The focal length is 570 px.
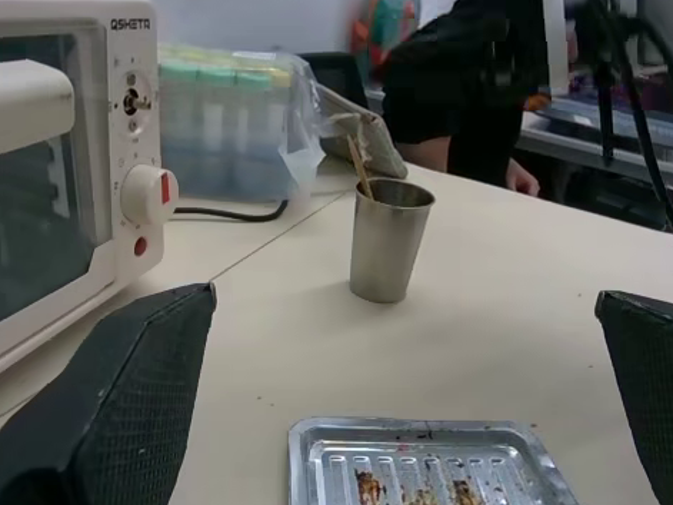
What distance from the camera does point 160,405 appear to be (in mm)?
76

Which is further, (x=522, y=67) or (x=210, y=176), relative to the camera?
(x=210, y=176)

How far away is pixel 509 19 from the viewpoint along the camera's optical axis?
0.954 feet

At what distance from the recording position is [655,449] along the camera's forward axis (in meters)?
0.079

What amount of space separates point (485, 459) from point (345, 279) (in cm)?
21.4

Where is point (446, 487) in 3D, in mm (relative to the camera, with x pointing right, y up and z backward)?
(55, -120, -280)

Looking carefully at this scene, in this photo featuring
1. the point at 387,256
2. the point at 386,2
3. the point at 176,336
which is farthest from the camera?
the point at 386,2

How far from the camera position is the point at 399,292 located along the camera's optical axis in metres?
0.445

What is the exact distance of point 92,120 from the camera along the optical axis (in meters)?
0.305

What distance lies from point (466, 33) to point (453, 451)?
22.8 cm

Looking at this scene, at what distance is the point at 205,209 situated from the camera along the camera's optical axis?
547 mm

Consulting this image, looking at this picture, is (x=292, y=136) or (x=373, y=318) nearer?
(x=373, y=318)

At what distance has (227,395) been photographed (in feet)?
1.088

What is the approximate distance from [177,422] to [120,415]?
0.018 meters

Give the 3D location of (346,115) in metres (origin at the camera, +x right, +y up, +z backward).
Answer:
(0.010, 0.159, -0.658)

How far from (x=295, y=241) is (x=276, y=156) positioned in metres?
0.103

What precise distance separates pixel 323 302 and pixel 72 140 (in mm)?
212

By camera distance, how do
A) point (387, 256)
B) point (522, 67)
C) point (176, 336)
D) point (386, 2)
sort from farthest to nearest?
point (386, 2) → point (387, 256) → point (522, 67) → point (176, 336)

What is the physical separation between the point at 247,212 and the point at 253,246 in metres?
0.076

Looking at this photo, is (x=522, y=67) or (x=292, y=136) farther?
(x=292, y=136)

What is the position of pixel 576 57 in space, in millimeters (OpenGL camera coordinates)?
(128, 105, -297)

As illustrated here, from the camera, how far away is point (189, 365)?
0.089 metres

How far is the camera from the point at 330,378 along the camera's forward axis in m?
0.356
